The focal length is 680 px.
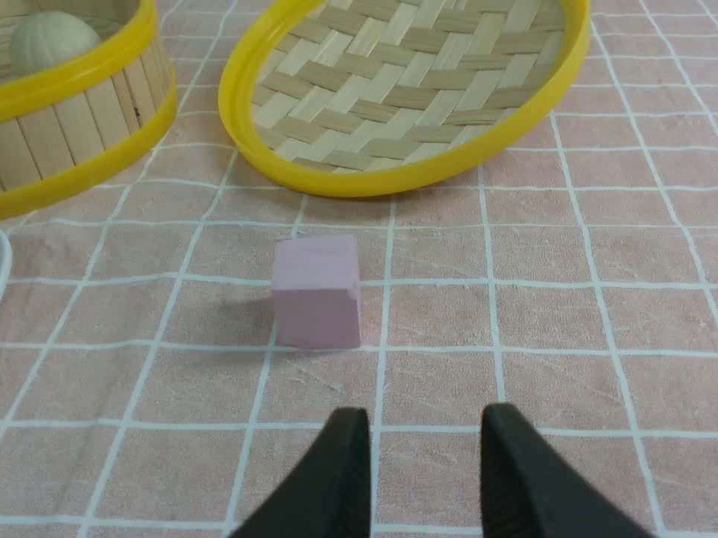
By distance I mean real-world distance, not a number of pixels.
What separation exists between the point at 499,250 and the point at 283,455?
14.5cm

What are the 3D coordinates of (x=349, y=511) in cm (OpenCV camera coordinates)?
(-0.1, 3.2, 8.8)

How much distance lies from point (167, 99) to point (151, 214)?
102 millimetres

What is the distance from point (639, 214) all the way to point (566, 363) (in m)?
0.112

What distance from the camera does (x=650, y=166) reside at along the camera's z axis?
0.373 meters

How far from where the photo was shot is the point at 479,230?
33.6 cm

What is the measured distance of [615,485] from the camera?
0.230 meters

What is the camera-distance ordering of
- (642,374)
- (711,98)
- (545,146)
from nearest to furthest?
1. (642,374)
2. (545,146)
3. (711,98)

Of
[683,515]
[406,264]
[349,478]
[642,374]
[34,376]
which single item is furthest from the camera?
[406,264]

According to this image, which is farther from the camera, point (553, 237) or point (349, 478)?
point (553, 237)

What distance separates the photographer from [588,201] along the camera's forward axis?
351mm

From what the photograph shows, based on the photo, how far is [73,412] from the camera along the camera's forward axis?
0.884 feet

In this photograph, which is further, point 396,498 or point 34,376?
point 34,376

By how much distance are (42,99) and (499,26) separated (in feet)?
0.834

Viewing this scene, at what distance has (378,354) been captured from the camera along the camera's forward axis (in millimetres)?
281

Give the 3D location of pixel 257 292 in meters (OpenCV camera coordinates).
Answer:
(-0.046, 0.011, 0.313)

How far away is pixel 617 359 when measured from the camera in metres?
0.271

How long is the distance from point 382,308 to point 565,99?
22.3 cm

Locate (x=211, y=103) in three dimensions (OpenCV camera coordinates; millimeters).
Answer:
(-96, -108, 453)

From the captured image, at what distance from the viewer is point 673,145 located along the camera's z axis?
1.273 feet

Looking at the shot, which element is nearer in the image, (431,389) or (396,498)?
(396,498)

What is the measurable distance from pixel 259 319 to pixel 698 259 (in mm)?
206

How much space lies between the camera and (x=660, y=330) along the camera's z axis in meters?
0.281
